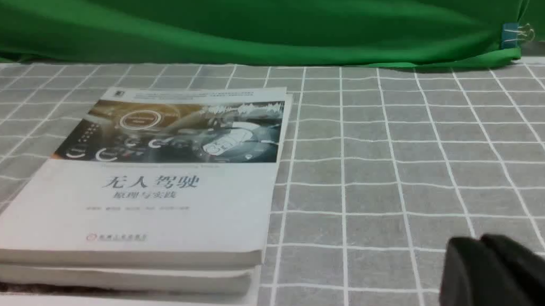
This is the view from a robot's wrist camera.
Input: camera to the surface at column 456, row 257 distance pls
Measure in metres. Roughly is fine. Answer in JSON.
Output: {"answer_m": 0.11}
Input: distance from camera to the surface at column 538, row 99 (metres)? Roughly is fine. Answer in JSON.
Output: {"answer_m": 0.53}
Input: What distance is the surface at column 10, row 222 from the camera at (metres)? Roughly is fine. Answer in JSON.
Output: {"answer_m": 0.34}
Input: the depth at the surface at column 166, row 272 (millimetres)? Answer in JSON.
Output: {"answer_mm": 308}
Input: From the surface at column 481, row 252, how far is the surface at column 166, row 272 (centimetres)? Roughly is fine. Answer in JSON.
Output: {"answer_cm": 24}
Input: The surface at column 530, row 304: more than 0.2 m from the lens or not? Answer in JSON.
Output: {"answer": false}
